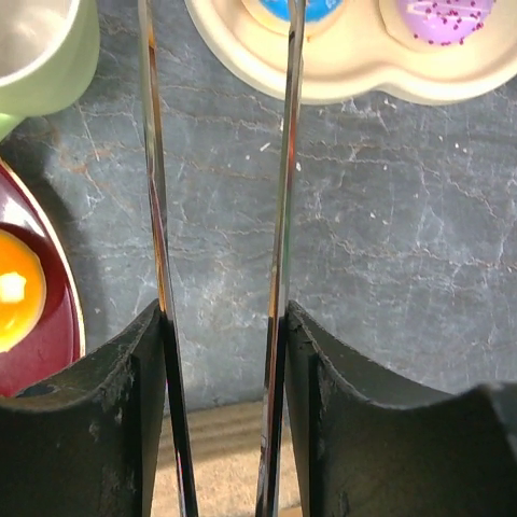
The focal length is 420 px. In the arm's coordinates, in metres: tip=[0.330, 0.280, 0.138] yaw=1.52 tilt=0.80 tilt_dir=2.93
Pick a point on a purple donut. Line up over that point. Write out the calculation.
Purple donut: pixel (443, 16)
Going straight down, the gripper lands at: (194, 268)
Error right in the picture ~ 0.142 m
Error up in the picture ~ 0.146 m
Picture right, in the arm's axes = (cos(yaw), sin(yaw)) = (cos(1.52), sin(1.52)) = (0.051, 0.999)
Picture up, in the arm's axes = (-sin(yaw), cos(yaw)) = (-0.999, 0.051)
Move = error right * picture right + error up * picture up = 0.142 * (0.051, 0.999) + 0.146 * (-0.999, 0.051) = (-0.139, 0.149) m
Goal = tip + move = (0.330, 0.280) + (-0.139, 0.149) = (0.191, 0.429) m
Length of the move = sqrt((-0.139)**2 + 0.149**2) = 0.204 m
Already lined up (within 0.02 m)? 0.204 >= 0.02, so no
